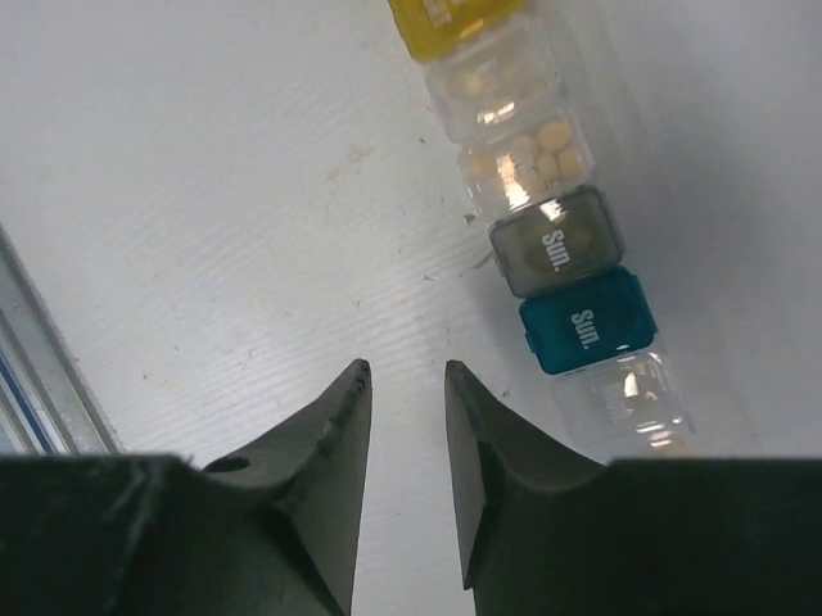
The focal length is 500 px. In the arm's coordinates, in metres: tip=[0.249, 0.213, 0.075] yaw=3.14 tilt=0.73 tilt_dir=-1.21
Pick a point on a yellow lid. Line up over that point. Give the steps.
Yellow lid: at (434, 26)
Spot straight below the gripper: (454, 326)
Error right in the image ≈ -0.005 m
Error up in the image ≈ 0.109 m
Image right, in the arm's axes = (cos(yaw), sin(yaw)) = (cos(3.14), sin(3.14)) = (-1.000, 0.002)
Image up, in the arm's axes = (-sin(yaw), cos(yaw)) = (-0.002, -1.000)
Move = error right × image right + error up × image up = -0.005 × (-1.000, 0.002) + 0.109 × (-0.002, -1.000) = (0.005, -0.109) m
Goal = tip + move = (0.249, 0.213) + (0.005, -0.109) = (0.254, 0.104) m
Length of the move = √(0.005² + (-0.109)²) = 0.109 m
Lined up already (within 0.02 m)? 0.109 ≥ 0.02, so no
